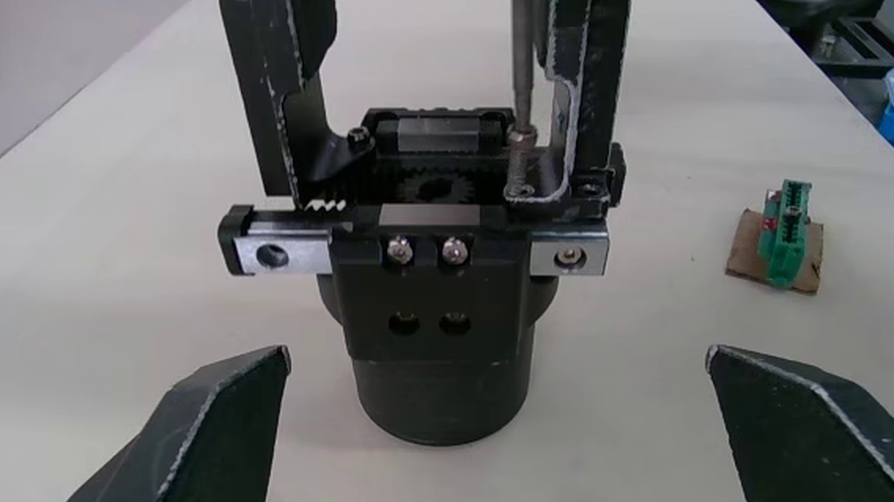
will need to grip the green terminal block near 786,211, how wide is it 1.5 cm
